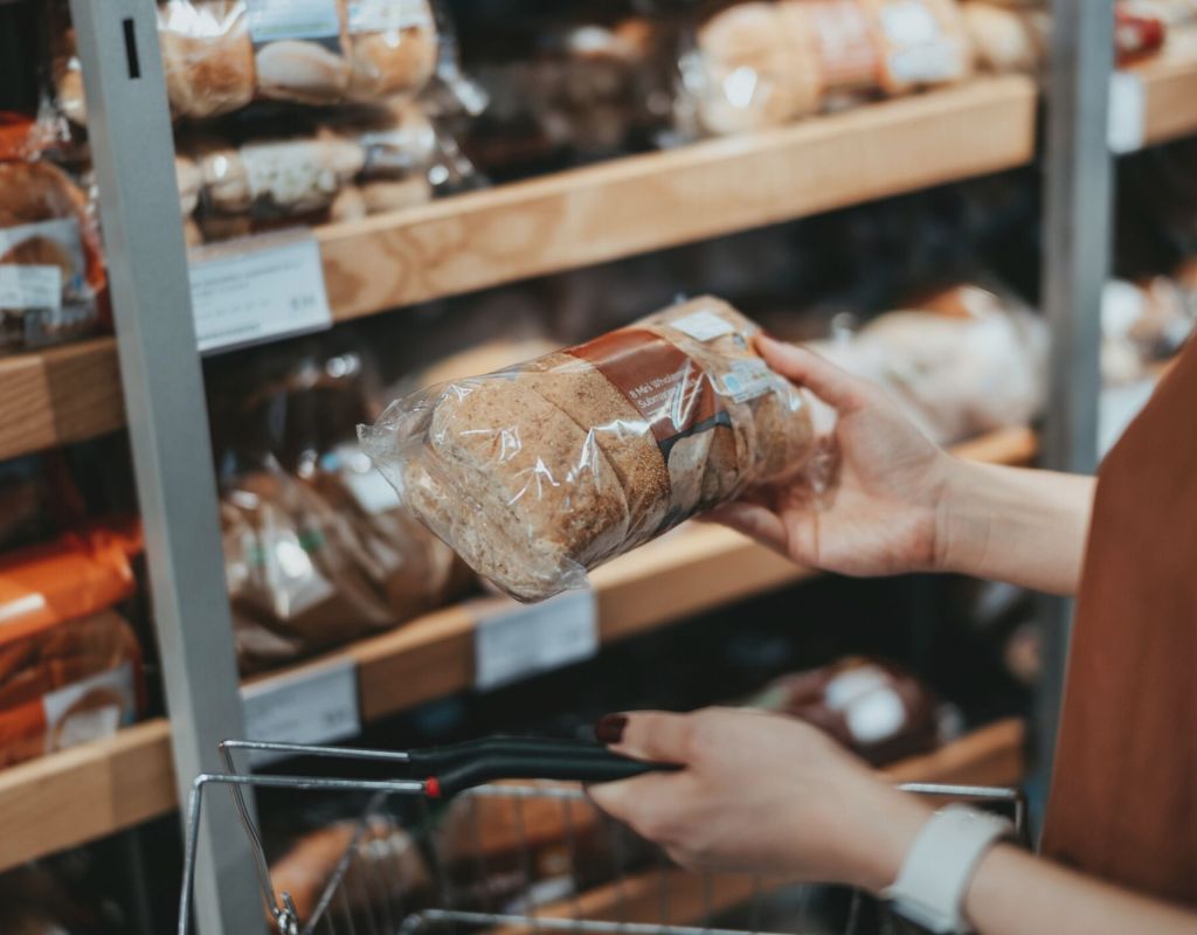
Checking the price tag seen at (257,291) against the plastic bread bag seen at (596,445), the farther from the camera turns out to be the price tag.
The bakery shelf seen at (676,195) lies at roughly one hundred fifty-seven centimetres from the camera.
Seen from the camera, the point at (25,499) lies at a depth of one hundred forty-seven centimetres.
